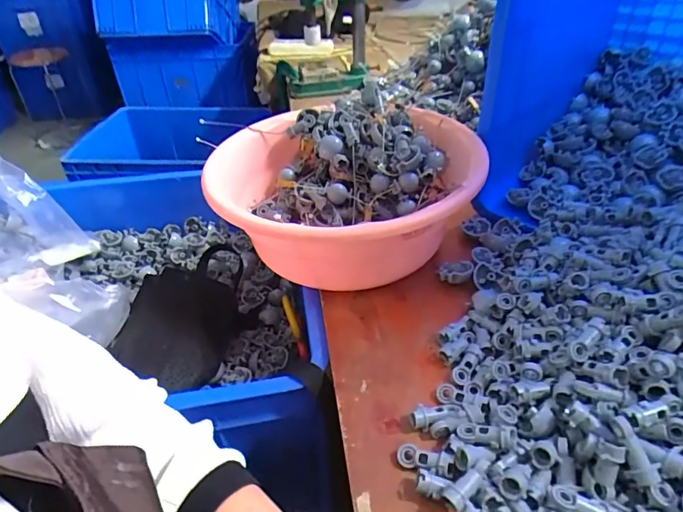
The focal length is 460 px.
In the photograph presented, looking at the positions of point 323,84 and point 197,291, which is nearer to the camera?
point 197,291

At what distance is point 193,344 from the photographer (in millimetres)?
559

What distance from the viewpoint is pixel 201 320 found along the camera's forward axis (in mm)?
579

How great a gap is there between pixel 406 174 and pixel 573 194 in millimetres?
249

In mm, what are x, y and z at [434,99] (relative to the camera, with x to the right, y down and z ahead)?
(197, -331, 979)

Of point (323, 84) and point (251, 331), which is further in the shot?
point (323, 84)

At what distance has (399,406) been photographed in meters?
0.413

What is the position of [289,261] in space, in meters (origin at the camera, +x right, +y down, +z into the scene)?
(-0.056, 0.006, 0.501)

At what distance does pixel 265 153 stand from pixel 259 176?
4.3cm

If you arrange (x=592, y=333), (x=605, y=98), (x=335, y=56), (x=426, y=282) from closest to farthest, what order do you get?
(x=592, y=333)
(x=426, y=282)
(x=605, y=98)
(x=335, y=56)

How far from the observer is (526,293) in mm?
461

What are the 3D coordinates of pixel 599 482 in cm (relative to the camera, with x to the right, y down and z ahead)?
(18.2, 16.0, 32.7)

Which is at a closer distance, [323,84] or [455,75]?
[455,75]

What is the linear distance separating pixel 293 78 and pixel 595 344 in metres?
1.159

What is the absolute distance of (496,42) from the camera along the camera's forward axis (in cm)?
49.3

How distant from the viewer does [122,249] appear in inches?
34.11

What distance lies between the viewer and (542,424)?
36.4cm

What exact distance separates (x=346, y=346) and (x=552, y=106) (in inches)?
22.78

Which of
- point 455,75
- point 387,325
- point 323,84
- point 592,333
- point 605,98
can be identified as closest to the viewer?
point 592,333

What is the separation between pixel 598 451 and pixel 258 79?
1823 millimetres

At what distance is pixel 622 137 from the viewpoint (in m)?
0.716

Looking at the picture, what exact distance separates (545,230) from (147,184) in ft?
2.528

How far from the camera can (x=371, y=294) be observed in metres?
0.534
